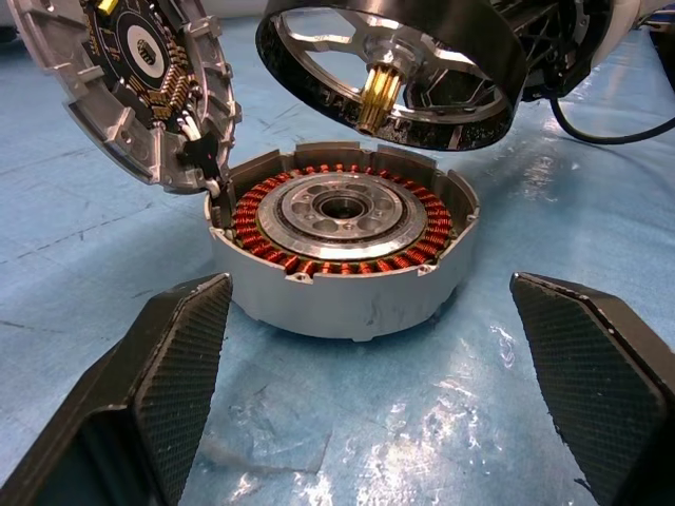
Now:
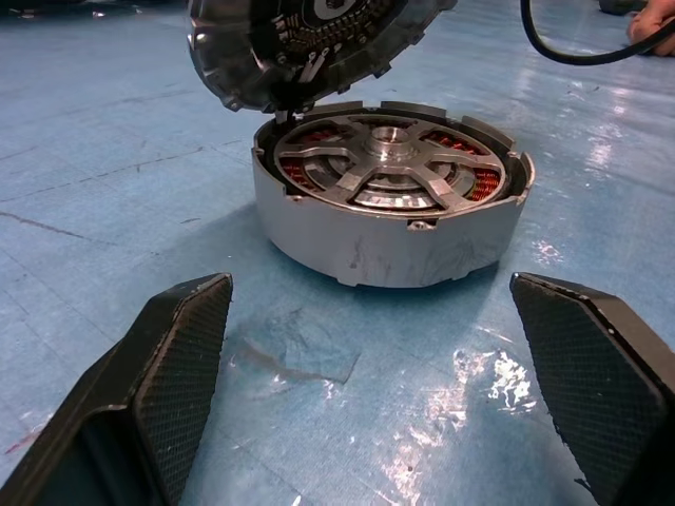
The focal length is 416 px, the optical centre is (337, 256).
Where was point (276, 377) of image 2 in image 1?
[245, 475]
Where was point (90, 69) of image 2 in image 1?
[24, 118]
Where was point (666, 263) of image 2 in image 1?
[621, 288]
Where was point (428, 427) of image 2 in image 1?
out of view
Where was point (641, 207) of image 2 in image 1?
[593, 228]
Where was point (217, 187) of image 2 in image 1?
[169, 249]
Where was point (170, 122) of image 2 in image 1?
[114, 176]
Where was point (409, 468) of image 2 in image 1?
out of view
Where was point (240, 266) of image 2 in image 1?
hidden
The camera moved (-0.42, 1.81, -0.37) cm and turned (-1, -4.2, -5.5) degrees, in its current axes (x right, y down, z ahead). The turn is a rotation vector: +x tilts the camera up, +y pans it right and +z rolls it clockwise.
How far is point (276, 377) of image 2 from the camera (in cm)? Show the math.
In image 1: (245, 475)
Lens distortion: small
With the camera's turn undone = (245, 475) rotated by (1, 4.2, 5.5) degrees = (258, 455)
Parallax in y = 455 - 377 = 78 px
Pixels from centre = 455 - 256 = 199 px
Depth = (focal length * move down - pixels from centre * move ahead) / parallax = (416 * 1.81 - 199 * (-0.37)) / 78 = (752.96 - (-73.63)) / 78 = 826.59 / 78 = 10.6 cm
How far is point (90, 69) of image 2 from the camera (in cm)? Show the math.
In image 1: (24, 118)
Lens distortion: too large to triangulate
Depth by eye ≈ 30.6 cm
